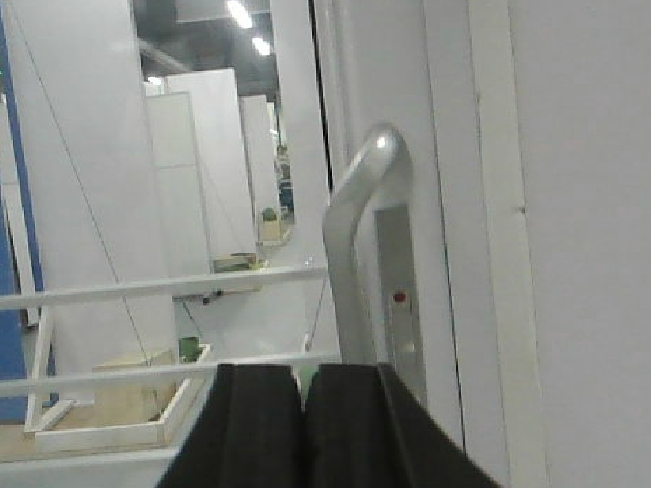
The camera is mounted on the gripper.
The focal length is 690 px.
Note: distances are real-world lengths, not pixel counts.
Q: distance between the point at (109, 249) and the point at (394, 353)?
23.3 cm.
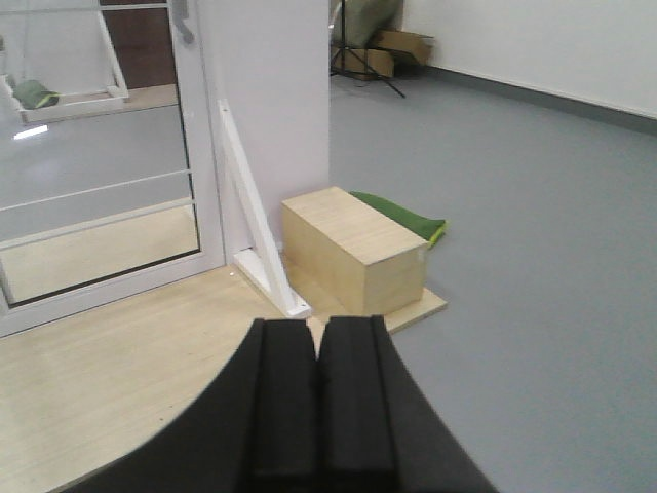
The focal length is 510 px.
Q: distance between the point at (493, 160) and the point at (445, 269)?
115.4 cm.
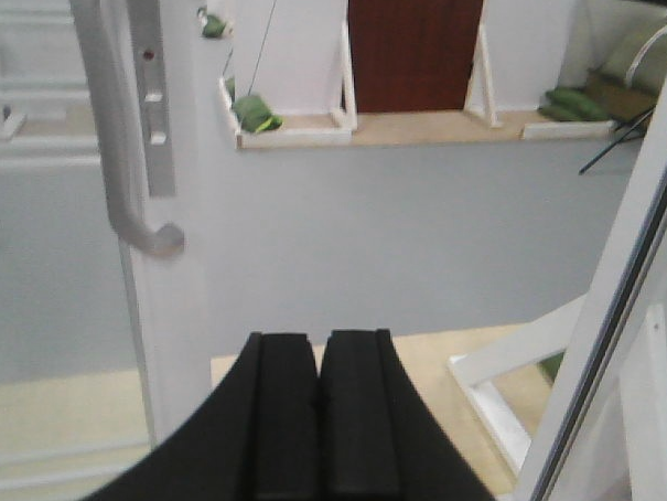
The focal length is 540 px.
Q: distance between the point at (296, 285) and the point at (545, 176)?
155.6 cm.
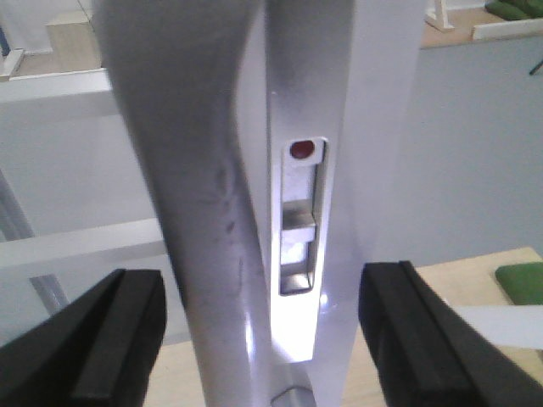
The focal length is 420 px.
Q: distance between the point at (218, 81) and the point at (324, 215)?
9.4 cm.
